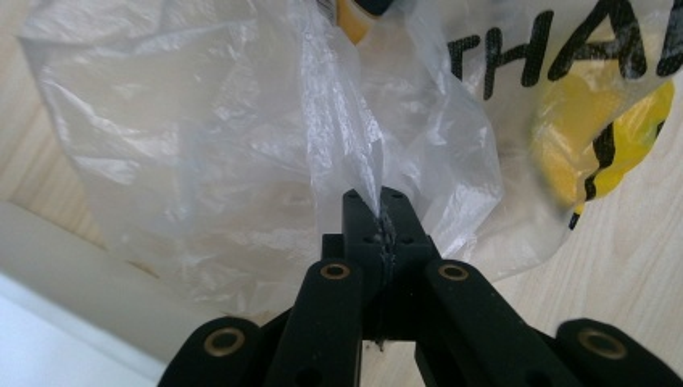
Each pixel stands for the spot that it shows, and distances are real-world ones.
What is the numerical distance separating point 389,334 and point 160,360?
0.065 meters

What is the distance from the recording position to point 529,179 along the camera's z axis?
0.159 m

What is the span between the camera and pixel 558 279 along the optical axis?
0.166 m

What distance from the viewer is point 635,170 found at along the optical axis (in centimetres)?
16.9

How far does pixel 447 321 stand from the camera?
6.2 centimetres

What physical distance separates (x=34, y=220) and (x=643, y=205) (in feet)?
0.984

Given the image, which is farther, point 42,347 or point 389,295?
point 42,347

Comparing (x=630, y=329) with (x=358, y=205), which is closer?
(x=358, y=205)

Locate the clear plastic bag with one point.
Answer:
[242, 145]

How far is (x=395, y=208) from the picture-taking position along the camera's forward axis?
9.5 centimetres

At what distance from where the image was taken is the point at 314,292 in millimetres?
67

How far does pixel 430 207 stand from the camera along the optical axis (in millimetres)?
129

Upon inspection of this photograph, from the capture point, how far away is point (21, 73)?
0.645 ft

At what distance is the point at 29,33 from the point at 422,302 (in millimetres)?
246

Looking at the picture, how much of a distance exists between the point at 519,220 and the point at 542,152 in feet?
0.106

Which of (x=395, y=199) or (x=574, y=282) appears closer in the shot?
(x=395, y=199)

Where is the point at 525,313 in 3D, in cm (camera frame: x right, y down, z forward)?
(8.7, 5.7, 16.5)

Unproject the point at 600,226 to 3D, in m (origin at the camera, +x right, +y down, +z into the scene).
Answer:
(0.125, 0.016, 0.167)
